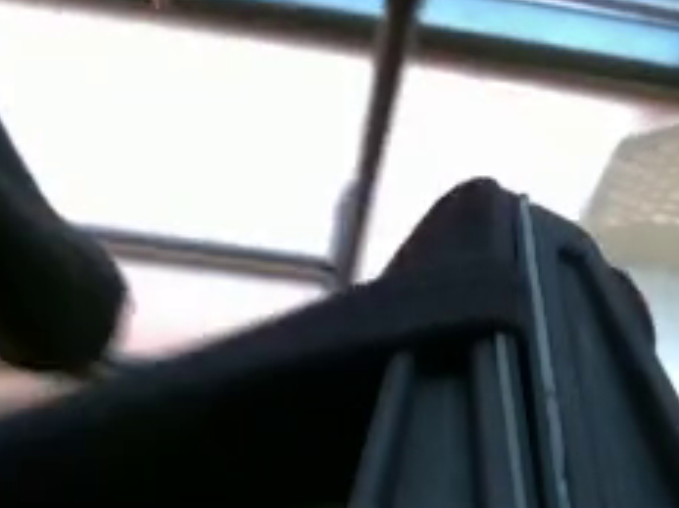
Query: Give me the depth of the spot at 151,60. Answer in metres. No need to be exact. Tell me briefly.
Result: Roughly 1.4m from the viewpoint.
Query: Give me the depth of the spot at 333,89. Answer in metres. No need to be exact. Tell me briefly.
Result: Roughly 1.4m from the viewpoint.
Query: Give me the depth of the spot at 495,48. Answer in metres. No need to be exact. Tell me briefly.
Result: Roughly 1.4m from the viewpoint.
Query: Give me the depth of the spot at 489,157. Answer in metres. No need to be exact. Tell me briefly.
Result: Roughly 1.4m from the viewpoint.
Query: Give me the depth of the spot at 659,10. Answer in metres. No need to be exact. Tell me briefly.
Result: Roughly 1.4m from the viewpoint.
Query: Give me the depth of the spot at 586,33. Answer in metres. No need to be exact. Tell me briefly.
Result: Roughly 1.4m from the viewpoint.
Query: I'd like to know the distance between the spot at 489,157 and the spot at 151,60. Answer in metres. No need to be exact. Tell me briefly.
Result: Best guess: 0.5m.
